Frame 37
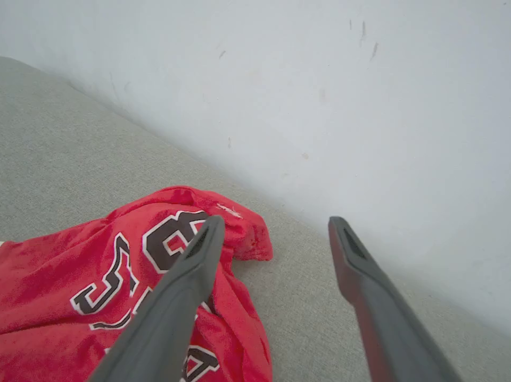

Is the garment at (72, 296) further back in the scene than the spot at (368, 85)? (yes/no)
no
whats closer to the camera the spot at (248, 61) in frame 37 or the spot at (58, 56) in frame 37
The spot at (248, 61) in frame 37 is closest.
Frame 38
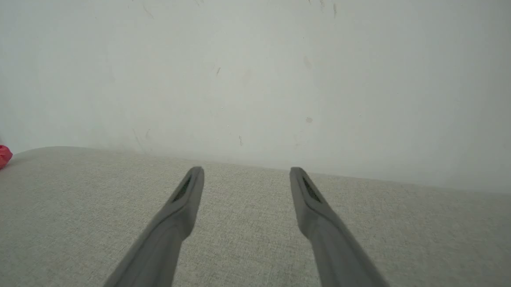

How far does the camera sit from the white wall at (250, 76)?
The white wall at (250, 76) sits about 36.2 cm away.
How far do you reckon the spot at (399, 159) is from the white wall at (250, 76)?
Straight line: 27.7 cm.
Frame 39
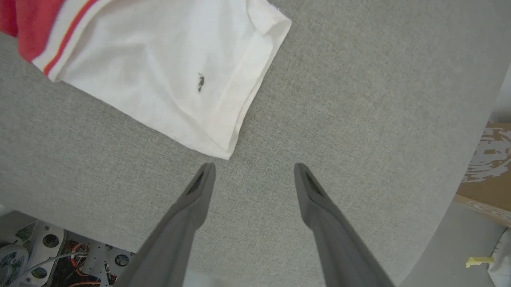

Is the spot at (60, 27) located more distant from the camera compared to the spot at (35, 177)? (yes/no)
no
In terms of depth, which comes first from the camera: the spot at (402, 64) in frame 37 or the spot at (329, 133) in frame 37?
The spot at (402, 64) in frame 37 is closer to the camera.
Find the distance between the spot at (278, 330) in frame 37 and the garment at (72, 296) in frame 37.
roughly 16.7 cm
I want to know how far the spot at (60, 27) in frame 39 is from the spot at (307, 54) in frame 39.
About 17.9 cm.
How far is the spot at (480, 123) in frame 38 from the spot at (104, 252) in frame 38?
I get 46.5 cm.
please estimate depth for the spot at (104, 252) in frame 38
Around 17.1 cm.
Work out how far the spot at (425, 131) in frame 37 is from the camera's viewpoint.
Depth: 28.5 cm.
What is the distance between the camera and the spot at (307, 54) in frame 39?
Looks like 17.1 cm.
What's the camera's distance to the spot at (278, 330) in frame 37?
Estimated at 23.4 cm.
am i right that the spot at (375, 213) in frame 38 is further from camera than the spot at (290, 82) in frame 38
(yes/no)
no
